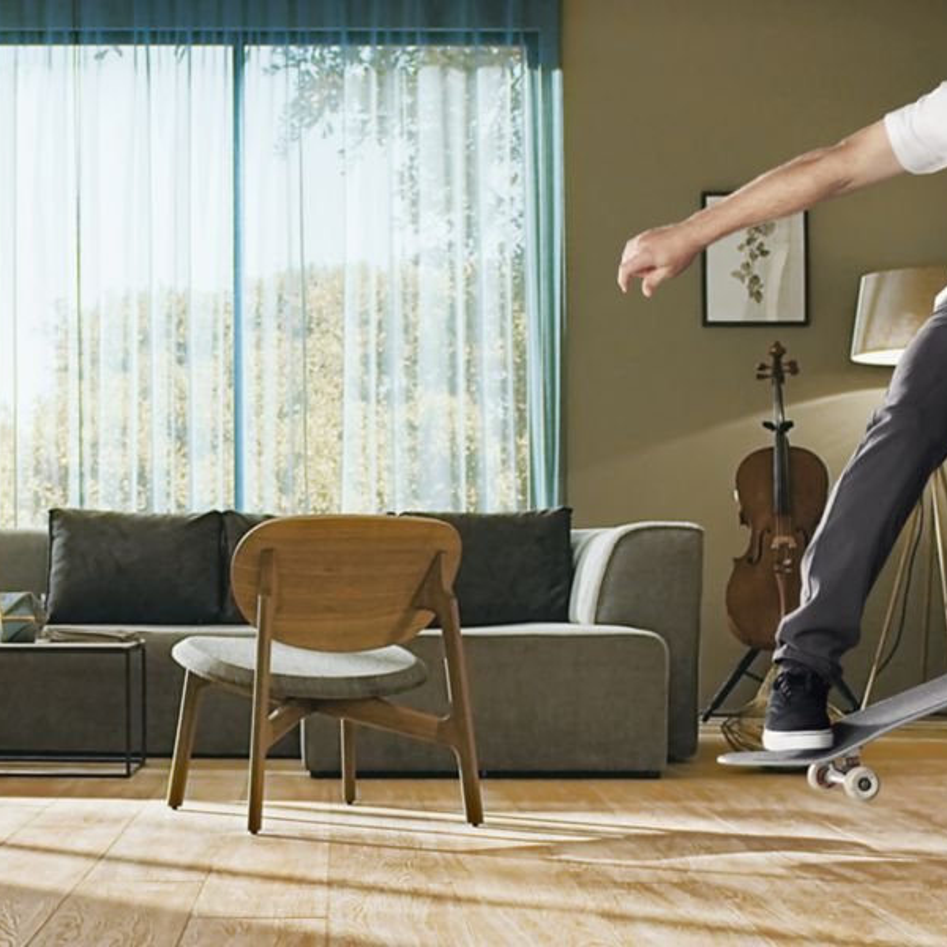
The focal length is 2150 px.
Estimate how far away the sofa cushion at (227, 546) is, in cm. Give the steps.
Endpoints: (253, 513), (222, 623)
True size ~ 34.8 cm
Apparent size = sqrt((253 - 222)**2 + (623 - 513)**2) = 114 px
Depth = focal length * true size / apparent size = 2150 * 34.8 / 114 = 656.3 cm
